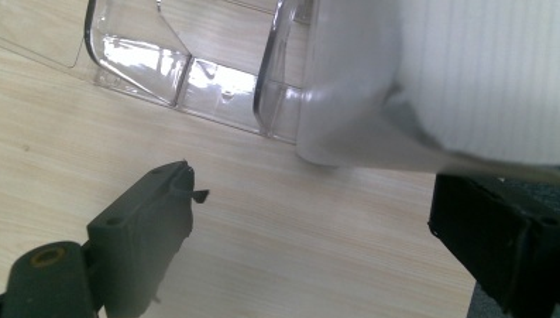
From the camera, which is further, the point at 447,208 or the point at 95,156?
the point at 95,156

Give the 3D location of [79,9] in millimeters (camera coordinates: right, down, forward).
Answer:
(-170, -127, 260)

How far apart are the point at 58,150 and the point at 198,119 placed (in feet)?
0.404

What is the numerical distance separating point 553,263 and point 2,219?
358 mm

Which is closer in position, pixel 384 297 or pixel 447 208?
pixel 447 208

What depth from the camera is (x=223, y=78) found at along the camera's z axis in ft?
0.844

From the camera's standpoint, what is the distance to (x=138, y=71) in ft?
0.850

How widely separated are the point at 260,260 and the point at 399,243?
11.7 cm

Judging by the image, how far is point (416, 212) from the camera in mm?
254

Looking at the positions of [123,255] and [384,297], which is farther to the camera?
[384,297]

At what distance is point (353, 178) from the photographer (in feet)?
0.837

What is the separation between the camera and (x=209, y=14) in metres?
0.258

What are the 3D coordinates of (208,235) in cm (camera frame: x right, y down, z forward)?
(-6.0, 6.4, 25.8)

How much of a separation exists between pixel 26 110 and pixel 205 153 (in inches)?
6.25

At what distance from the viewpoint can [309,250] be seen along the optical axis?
25.6 cm

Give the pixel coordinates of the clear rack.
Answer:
(189,67)

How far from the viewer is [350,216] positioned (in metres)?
0.255

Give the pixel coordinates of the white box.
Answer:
(480, 74)

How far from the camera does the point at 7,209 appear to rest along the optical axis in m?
0.263
